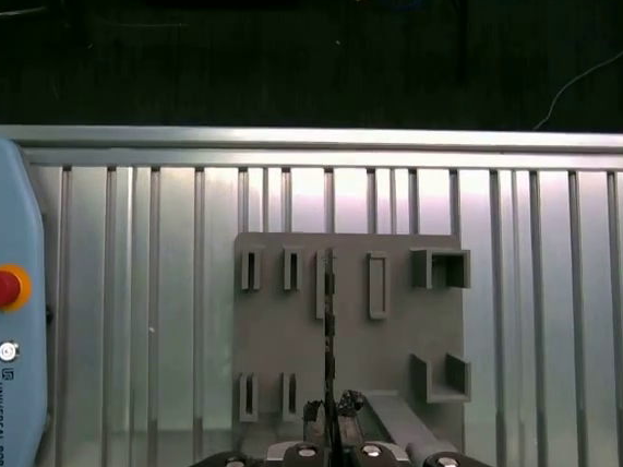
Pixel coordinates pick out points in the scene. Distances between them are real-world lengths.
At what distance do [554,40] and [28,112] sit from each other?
4.911ft

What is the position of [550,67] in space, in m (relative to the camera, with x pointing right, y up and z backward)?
(0.701, 0.489, -1.279)

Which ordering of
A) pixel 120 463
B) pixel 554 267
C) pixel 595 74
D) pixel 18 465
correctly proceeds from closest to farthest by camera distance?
pixel 18 465 < pixel 120 463 < pixel 554 267 < pixel 595 74

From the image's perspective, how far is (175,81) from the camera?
45.51 inches

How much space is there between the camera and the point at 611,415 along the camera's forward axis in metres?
0.410

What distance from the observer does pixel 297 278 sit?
36.6 centimetres

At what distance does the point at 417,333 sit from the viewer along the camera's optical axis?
39.2cm

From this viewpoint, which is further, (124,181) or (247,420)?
(124,181)

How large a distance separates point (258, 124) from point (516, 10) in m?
0.841

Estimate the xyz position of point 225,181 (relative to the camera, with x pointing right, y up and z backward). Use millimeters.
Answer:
(-78, 47, -393)

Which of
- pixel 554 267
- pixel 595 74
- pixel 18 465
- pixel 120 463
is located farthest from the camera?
pixel 595 74

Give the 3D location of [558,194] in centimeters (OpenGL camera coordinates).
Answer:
(23.8, 3.7, -41.9)

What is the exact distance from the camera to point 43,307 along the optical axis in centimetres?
33.8

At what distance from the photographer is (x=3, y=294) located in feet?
1.030

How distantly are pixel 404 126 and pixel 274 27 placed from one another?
0.450 metres

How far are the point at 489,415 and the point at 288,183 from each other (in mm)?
284

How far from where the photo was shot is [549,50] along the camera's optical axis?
128.3 centimetres

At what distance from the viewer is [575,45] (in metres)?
1.294

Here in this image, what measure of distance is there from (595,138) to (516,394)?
0.259 m

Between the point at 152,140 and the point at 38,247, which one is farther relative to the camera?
the point at 152,140

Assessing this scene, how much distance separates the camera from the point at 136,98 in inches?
45.03

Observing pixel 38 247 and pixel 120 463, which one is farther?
pixel 120 463

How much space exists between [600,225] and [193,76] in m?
1.039
